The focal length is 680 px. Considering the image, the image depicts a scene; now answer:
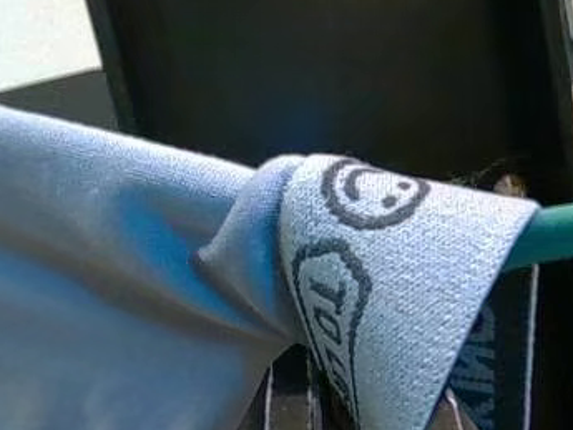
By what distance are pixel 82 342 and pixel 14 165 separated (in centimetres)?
3.1

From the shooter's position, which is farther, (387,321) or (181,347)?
(181,347)

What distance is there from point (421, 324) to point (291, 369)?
0.022 metres

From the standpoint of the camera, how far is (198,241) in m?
0.096

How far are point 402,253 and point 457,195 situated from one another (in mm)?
12

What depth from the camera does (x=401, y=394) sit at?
72 millimetres

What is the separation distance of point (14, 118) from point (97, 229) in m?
0.019

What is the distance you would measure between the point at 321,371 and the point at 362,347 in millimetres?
11

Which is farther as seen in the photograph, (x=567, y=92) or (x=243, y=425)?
(x=567, y=92)

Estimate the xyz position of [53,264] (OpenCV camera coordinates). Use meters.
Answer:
(-0.036, 0.008, 0.104)

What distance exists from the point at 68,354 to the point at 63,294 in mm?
11

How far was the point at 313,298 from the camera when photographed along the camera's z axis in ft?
0.272

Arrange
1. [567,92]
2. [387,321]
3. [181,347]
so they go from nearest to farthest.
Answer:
[387,321] → [181,347] → [567,92]

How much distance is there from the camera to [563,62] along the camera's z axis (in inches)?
45.07

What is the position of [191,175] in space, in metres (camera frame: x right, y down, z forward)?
(-0.013, -0.005, 0.094)

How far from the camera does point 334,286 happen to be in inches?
3.15

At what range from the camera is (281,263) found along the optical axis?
3.52 inches

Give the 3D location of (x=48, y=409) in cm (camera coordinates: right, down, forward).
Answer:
(-4.2, 3.4, 11.5)

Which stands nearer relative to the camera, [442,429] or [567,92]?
[442,429]

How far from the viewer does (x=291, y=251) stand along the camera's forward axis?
0.281 feet

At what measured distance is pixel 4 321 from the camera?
0.362ft

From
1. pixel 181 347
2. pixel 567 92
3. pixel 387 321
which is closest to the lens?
pixel 387 321

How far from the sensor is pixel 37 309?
0.353ft
